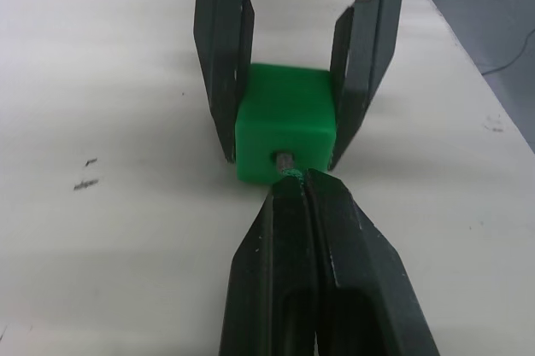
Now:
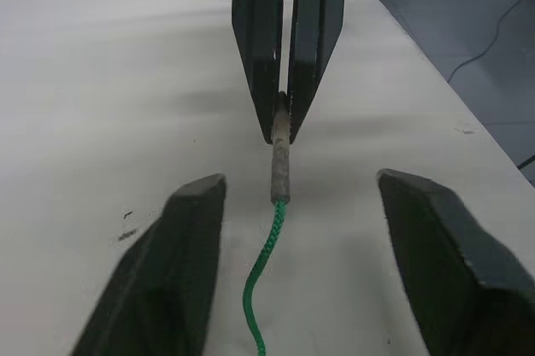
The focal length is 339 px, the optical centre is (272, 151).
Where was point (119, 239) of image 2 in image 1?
[75, 188]
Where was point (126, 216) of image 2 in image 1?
[88, 163]
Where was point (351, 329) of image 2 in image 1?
hidden
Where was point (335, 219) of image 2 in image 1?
hidden
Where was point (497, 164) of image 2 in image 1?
[527, 170]
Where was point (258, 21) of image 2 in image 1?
moved
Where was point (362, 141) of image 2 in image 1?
[375, 121]
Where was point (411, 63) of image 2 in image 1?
[441, 47]
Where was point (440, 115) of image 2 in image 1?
[467, 107]
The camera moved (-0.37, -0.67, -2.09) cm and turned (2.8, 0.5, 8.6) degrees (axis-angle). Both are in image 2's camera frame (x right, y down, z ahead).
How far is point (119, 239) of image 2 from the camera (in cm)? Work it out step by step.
Same point in image 1: (75, 188)
Lens distortion: small
With the camera's turn undone = (75, 188) rotated by (-2.8, -0.5, -8.6) degrees = (78, 235)
Disparity in x = 78 - 119 = -41 px
Pixels from centre = 78 - 272 = -194 px
Depth = (focal length * move right - pixels from centre * move ahead) / disparity = (339 * (-0.37) - (-194) * (-2.09)) / (-41) = (-125.43 - 405.46) / (-41) = -530.89 / (-41) = 12.9 cm
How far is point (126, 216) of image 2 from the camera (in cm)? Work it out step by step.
Same point in image 1: (88, 163)
Lens distortion: small
With the camera's turn undone = (88, 163) rotated by (-2.8, -0.5, -8.6) degrees = (88, 208)
Disparity in x = 88 - 126 = -38 px
Pixels from centre = 88 - 272 = -184 px
Depth = (focal length * move right - pixels from centre * move ahead) / disparity = (339 * (-0.37) - (-184) * (-2.09)) / (-38) = (-125.43 - 384.56) / (-38) = -509.99 / (-38) = 13.4 cm
